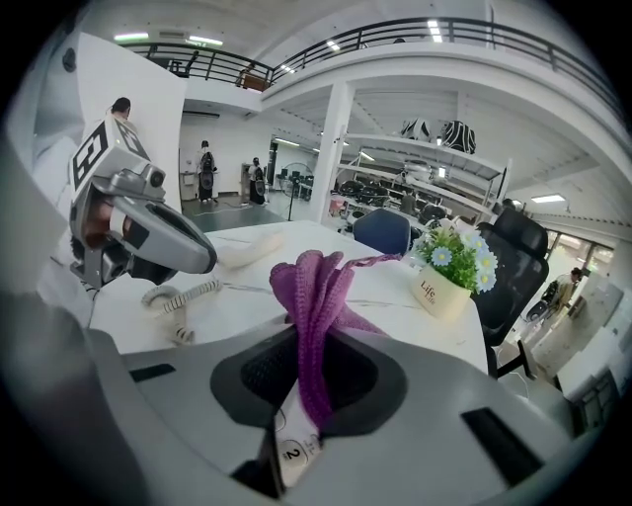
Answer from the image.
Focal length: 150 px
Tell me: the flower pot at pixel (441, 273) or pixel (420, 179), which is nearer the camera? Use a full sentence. Of the flower pot at pixel (441, 273) and pixel (420, 179), nearest the camera position is the flower pot at pixel (441, 273).
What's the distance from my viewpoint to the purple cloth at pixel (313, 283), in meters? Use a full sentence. Measured from the camera, the purple cloth at pixel (313, 283) is 0.102m away.
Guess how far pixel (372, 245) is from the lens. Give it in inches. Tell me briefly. Looking through the camera, pixel (372, 245) is about 41.2in away.
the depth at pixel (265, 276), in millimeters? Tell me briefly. The depth of pixel (265, 276) is 275mm.
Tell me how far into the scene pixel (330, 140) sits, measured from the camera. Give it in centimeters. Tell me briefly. The camera is separated from pixel (330, 140) by 173.6cm.
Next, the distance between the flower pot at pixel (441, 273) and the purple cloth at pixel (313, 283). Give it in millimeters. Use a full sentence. Going straight from the flower pot at pixel (441, 273) to the purple cloth at pixel (313, 283) covers 282mm.
